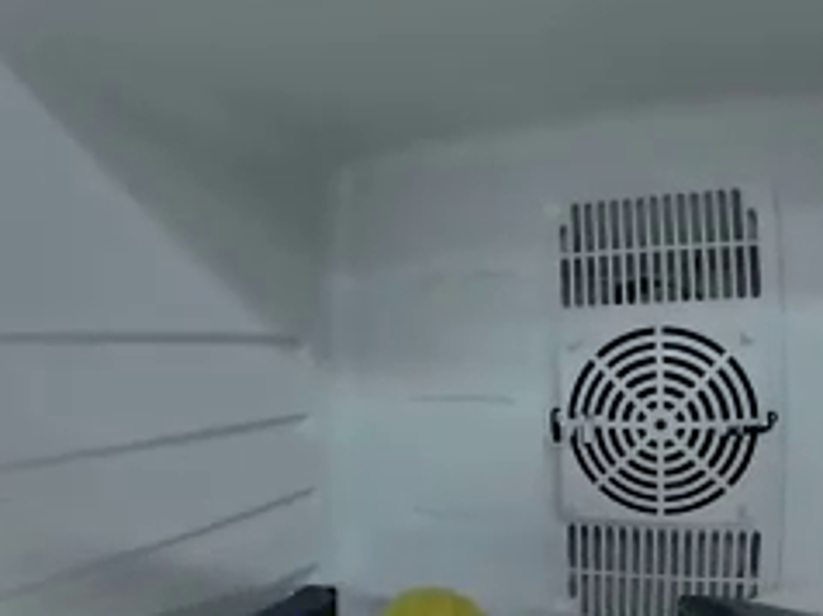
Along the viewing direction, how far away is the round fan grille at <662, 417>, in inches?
8.3
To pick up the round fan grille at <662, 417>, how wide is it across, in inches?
3.2
